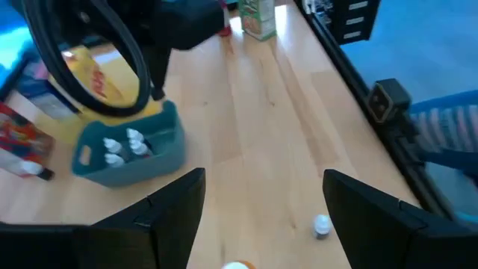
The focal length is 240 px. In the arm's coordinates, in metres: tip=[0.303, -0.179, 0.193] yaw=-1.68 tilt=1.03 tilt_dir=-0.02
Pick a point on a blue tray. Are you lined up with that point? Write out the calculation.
Blue tray: pixel (160, 126)
Where the gripper would land, going straight down: (277, 267)
Offset right in the picture ≈ -0.174 m
Offset up in the picture ≈ 0.212 m
Picture right, in the arm's axes = (cos(yaw), sin(yaw)) = (cos(-1.68), sin(-1.68)) = (-0.109, -0.994)
Picture up, in the arm's axes = (-sin(yaw), cos(yaw)) = (0.994, -0.109)
Move = offset right × picture right + offset up × picture up = -0.174 × (-0.109, -0.994) + 0.212 × (0.994, -0.109) = (0.230, 0.150) m
Goal = tip + move = (0.303, -0.179) + (0.230, 0.150) = (0.533, -0.029) m
Distance to move = √(0.230² + 0.150²) = 0.275 m
Lined up (within 0.02 m)? 0.275 ≥ 0.02, so no
